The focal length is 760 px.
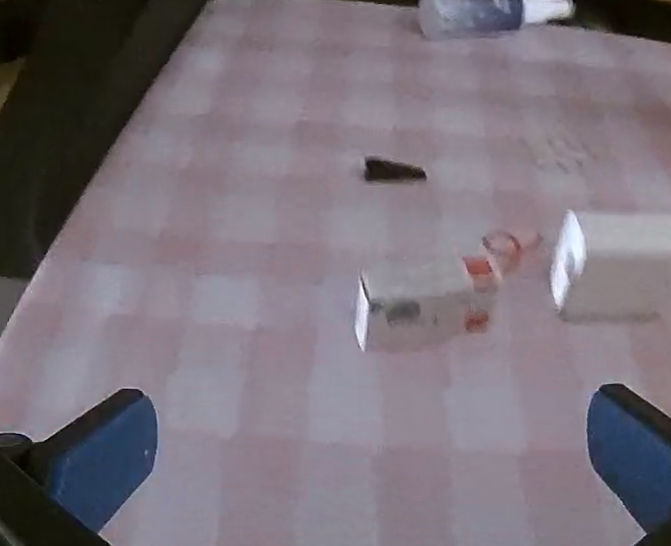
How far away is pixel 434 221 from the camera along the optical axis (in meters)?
0.360

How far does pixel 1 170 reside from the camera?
1.162 ft

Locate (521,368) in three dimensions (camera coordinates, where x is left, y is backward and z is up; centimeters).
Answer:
(-7.3, -29.6, -3.9)

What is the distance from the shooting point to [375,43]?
49.7 centimetres

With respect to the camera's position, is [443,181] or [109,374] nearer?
[109,374]

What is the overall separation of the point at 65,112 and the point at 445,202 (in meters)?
0.202

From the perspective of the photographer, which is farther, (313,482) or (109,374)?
(109,374)

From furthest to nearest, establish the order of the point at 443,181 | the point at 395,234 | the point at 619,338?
1. the point at 443,181
2. the point at 395,234
3. the point at 619,338

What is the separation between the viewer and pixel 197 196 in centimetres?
36.8

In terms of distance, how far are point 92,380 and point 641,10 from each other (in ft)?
1.655

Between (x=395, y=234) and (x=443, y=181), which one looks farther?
(x=443, y=181)

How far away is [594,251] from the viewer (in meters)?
0.290

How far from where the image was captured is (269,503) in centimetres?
24.8

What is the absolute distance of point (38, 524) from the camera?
0.077 m

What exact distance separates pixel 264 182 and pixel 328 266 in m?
0.068

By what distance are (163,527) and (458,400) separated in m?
0.118

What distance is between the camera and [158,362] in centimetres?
29.1

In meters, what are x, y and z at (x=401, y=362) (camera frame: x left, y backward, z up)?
(-0.025, -0.296, -0.035)

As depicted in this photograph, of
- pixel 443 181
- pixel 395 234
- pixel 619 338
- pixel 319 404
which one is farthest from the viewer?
pixel 443 181

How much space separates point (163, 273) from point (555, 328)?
0.556 feet

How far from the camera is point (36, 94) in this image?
383mm

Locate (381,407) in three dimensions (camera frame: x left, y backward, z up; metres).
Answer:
(-0.017, -0.280, -0.050)

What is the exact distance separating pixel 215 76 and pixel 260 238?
0.156 meters
